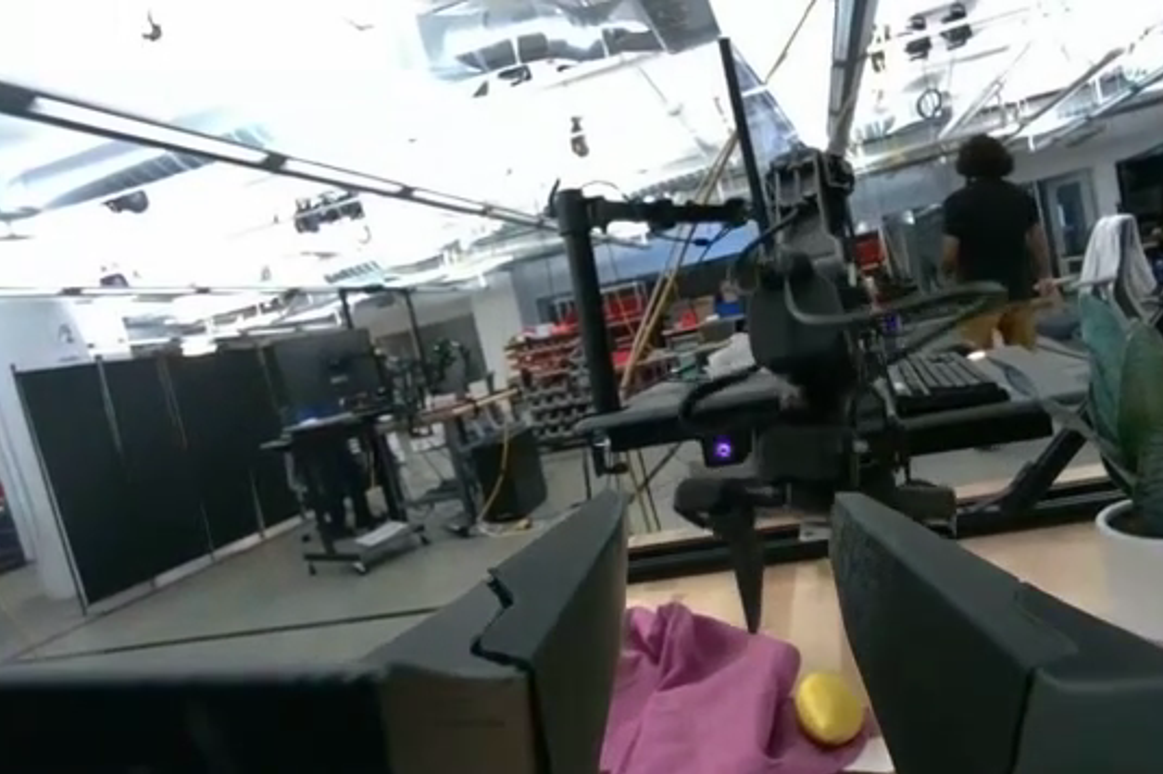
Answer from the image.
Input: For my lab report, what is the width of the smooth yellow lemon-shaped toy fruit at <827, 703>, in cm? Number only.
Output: 3.6
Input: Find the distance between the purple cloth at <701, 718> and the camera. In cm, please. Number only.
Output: 46.4
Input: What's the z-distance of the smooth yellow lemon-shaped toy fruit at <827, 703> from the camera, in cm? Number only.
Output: 41.7
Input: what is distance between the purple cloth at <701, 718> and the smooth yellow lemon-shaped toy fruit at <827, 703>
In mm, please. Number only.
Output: 92
